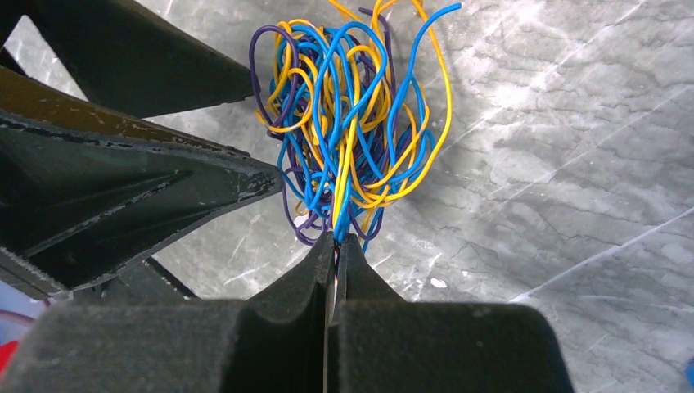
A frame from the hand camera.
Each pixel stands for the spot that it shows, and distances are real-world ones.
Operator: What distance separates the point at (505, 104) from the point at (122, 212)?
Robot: Straight line: 153 mm.
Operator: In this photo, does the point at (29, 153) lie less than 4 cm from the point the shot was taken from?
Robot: No.
